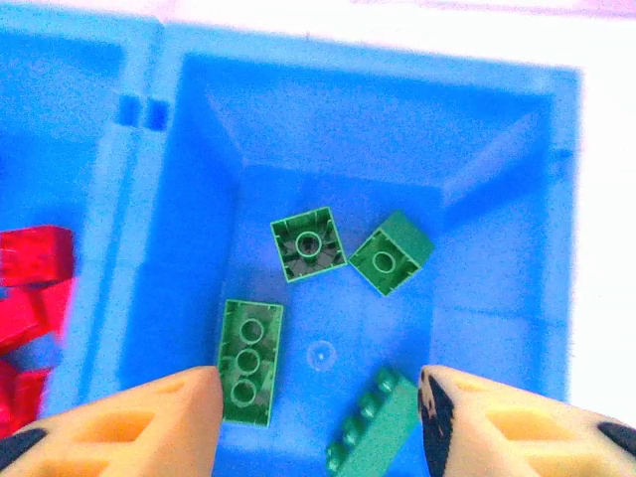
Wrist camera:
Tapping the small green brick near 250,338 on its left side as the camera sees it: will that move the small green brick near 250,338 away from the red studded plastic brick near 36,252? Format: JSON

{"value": "yes"}

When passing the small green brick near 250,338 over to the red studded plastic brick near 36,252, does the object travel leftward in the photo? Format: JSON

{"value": "yes"}

